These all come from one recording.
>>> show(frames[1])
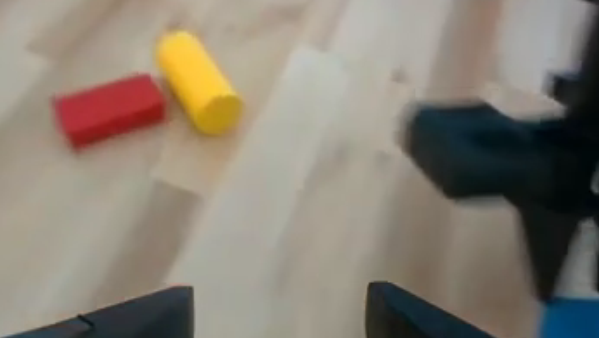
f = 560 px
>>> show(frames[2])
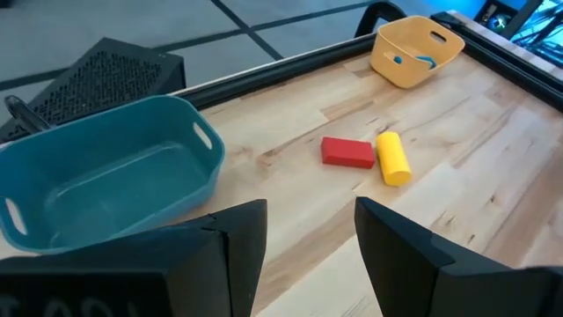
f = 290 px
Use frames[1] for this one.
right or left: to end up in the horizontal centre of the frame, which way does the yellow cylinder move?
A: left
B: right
B
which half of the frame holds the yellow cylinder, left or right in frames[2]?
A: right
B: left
A
